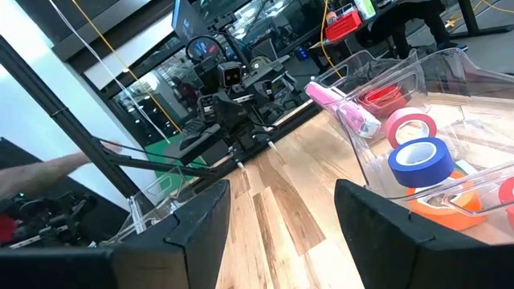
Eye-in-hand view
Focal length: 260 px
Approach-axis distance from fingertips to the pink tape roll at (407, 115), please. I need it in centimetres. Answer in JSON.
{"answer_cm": 24.7}
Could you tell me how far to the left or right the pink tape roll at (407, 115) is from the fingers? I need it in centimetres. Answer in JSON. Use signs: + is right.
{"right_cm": 18.6}
